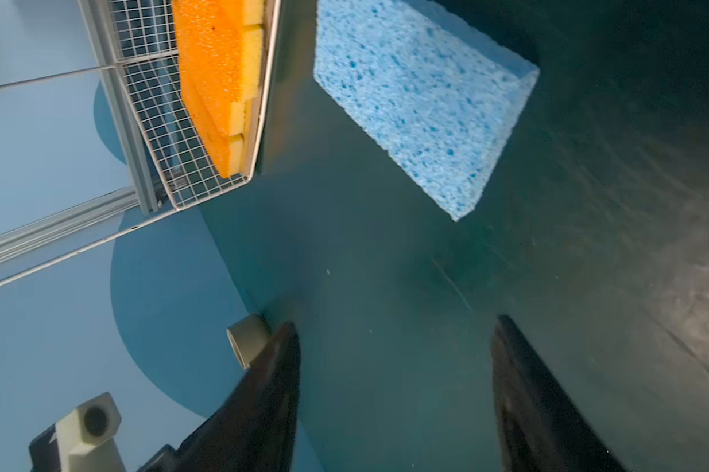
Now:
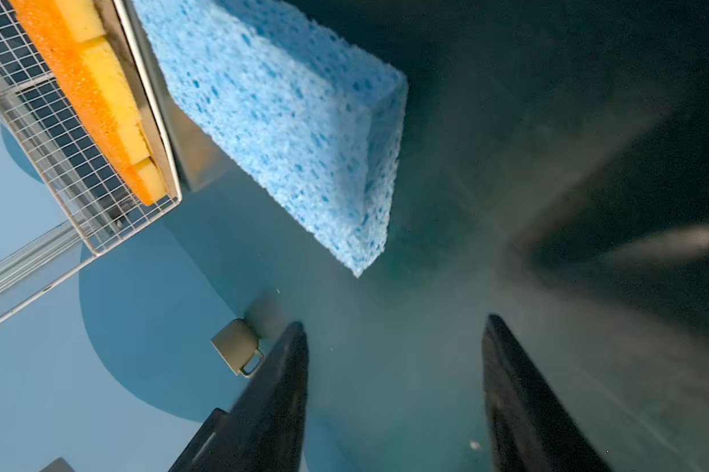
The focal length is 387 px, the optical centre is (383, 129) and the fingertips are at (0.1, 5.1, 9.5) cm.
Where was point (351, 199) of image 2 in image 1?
[477, 150]
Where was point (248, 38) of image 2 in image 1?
[432, 30]
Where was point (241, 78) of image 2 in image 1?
[408, 59]
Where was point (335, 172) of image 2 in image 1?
[471, 129]
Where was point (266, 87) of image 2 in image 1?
[431, 66]
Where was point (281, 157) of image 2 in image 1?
[418, 121]
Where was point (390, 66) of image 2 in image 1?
[528, 61]
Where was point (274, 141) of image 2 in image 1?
[417, 108]
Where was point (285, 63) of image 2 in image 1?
[459, 49]
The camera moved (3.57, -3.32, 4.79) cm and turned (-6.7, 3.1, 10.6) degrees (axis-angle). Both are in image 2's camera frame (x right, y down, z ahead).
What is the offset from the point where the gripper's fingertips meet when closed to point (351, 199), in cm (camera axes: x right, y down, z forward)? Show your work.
Match in image 1: (477, 150)
Lens distortion: small
With the camera's turn undone = (477, 150) rotated by (6.7, -3.1, -10.6) degrees = (454, 89)
Parallax in y = 89 - 199 = -110 px
Pixels from centre = 89 - 129 = -40 px
Depth = (focal length * move down - pixels from centre * move ahead) / parallax = (387 * (-3.32) - (-40) * 4.79) / (-110) = (-1284.84 - (-191.6)) / (-110) = -1093.24 / (-110) = 9.9 cm
Right of the camera = (x - centre x) * depth / focal length = (351 - 383) * 9.9 / 387 = -0.8 cm
Down from the camera = (y - centre y) * depth / focal length = (199 - 129) * 9.9 / 387 = 1.8 cm
From the fingertips = (right, down, depth) - fingertips = (-0.8, 1.8, 9.9) - (0.1, 5.1, 9.5) = (-0.9, -3.3, 0.4) cm
Is that point where the fingertips would close? no
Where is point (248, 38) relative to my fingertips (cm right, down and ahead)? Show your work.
Match in image 1: (432, 30)
Lens distortion: small
With the camera's turn undone = (432, 30) rotated by (6.7, -3.1, -10.6) degrees = (389, -25)
Parallax in x = 389 - 248 = 141 px
Pixels from centre = 389 - 383 = 6 px
Depth = (focal length * move right - pixels from centre * move ahead) / parallax = (387 * 3.57 - 6 * 4.79) / 141 = (1381.59 - 28.74) / 141 = 1352.85 / 141 = 9.6 cm
Right of the camera: about -3.4 cm
Down from the camera: about -2.1 cm
From the fingertips = (right, down, depth) - fingertips = (-3.4, -2.1, 9.6) - (0.1, 5.1, 9.5) = (-3.5, -7.2, 0.1) cm
Is that point where the fingertips would close? no
